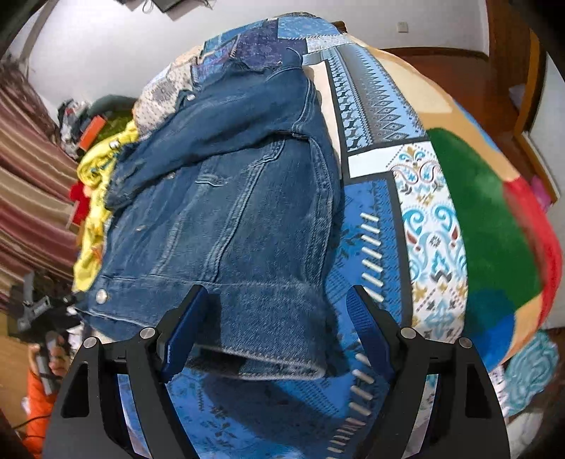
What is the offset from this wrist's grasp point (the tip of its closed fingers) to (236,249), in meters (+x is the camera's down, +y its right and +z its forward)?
(-0.026, -0.027, 0.013)

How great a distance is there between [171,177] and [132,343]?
0.881 feet

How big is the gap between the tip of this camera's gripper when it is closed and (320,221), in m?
0.06

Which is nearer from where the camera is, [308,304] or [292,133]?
[308,304]

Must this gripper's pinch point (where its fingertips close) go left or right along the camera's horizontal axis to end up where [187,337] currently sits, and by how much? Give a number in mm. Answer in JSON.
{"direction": "left", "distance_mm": 39}

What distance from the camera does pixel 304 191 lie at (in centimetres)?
16.6

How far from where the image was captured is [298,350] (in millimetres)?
91

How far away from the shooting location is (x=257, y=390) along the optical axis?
0.10 meters

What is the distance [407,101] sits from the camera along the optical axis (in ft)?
0.57

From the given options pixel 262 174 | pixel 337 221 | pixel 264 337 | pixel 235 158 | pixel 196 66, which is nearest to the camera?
pixel 264 337

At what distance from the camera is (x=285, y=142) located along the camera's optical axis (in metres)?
0.21

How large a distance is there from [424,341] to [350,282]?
0.07 metres

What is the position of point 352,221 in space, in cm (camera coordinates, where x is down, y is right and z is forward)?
(-0.9, 5.6, 15.3)

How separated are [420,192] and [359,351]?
12.1 cm

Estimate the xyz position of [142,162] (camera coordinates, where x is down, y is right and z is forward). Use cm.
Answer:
(-13.8, -25.9, 35.4)

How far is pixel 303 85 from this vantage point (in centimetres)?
23.5

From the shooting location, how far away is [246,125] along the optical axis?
24.1 centimetres

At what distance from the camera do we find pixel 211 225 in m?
0.17

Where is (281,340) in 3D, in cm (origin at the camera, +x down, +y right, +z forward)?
(5.0, 0.3, 9.4)

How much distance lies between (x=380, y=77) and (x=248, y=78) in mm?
220

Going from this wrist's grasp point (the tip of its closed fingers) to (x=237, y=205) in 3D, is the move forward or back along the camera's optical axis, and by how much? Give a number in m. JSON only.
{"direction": "forward", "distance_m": 0.042}

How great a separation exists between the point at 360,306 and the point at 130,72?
6.437ft

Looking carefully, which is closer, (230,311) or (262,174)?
(230,311)

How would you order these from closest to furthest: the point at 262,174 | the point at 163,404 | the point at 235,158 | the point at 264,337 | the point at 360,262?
1. the point at 163,404
2. the point at 264,337
3. the point at 360,262
4. the point at 262,174
5. the point at 235,158

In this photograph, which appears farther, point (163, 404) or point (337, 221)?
point (337, 221)

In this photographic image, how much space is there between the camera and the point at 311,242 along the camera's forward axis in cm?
13.9

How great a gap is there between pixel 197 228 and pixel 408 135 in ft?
0.67
